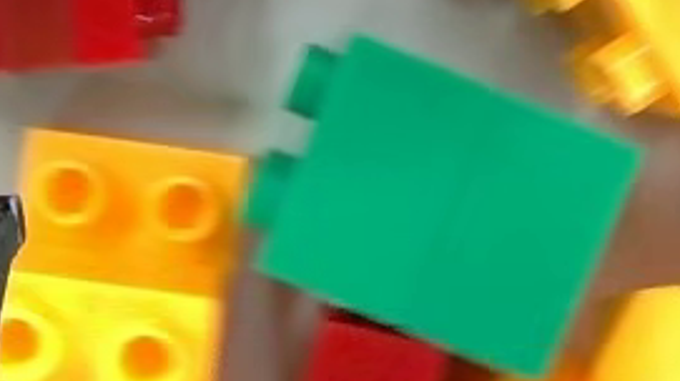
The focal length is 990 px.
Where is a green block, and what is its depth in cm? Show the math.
Position in the image: (447, 206)
Endpoints: (306, 151), (594, 269)
Span in pixels = sqrt((594 - 306)^2 + (269 - 151)^2) = 311 px
True span: about 3.7 cm
Depth = focal length * true span / span in pixels = 990 * 3.7 / 311 = 11.8 cm
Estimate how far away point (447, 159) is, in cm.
11.6
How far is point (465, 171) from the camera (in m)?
0.12
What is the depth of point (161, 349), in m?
0.12
